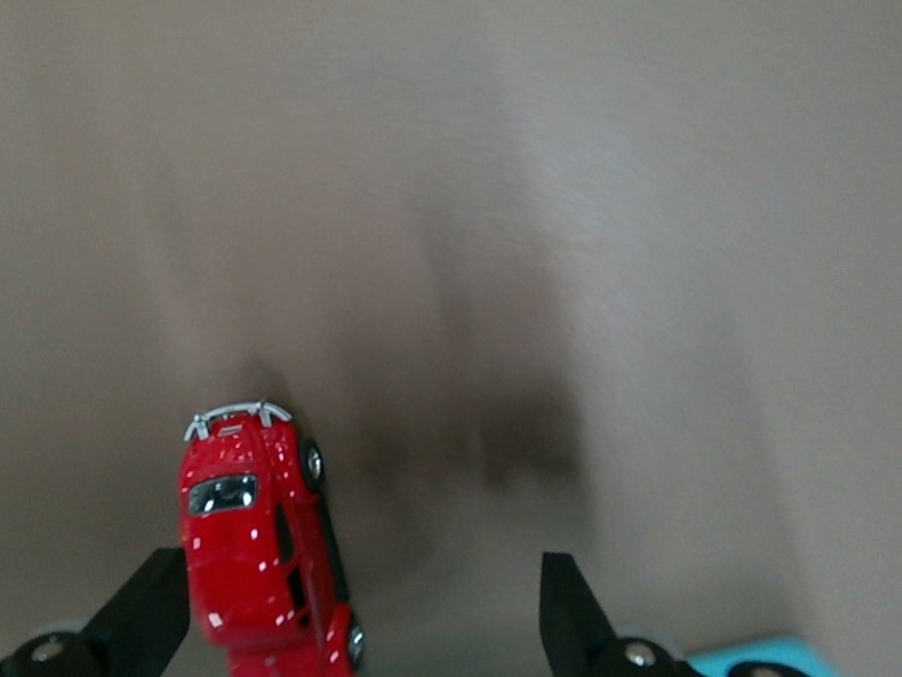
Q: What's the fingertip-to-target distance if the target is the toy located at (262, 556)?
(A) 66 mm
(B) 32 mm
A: B
